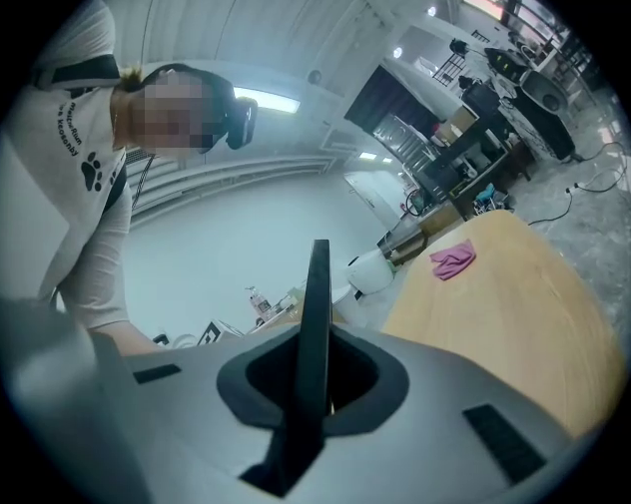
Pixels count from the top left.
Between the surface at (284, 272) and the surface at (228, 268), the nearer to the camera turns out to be the surface at (228, 268).
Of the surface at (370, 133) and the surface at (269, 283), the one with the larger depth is the surface at (370, 133).
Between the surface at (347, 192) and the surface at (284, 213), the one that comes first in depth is the surface at (284, 213).
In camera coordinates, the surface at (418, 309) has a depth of 0.4 m.
